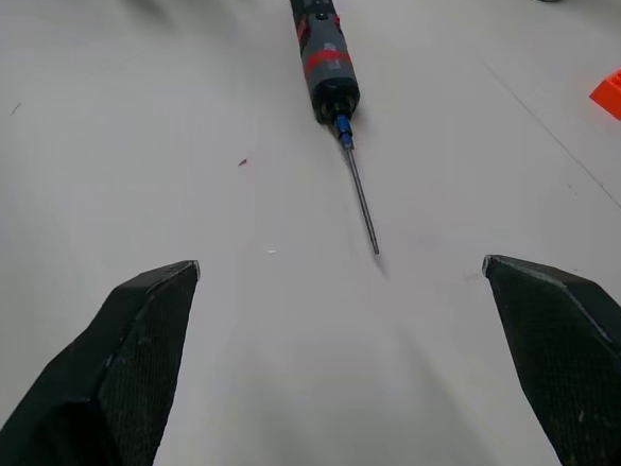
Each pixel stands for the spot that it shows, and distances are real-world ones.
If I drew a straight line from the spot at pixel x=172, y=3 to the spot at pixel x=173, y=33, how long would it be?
About 35 mm.
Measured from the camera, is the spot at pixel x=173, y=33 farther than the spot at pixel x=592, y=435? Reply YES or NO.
YES
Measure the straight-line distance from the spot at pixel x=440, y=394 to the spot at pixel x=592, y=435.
The distance is about 145 mm.
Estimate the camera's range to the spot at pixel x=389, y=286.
Looks like 237 mm.
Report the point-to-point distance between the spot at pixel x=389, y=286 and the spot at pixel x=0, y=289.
About 205 mm.
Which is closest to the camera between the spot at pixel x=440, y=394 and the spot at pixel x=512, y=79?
The spot at pixel x=440, y=394, it seems.
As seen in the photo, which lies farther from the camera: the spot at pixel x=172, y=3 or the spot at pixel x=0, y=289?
The spot at pixel x=172, y=3 is the farther one.
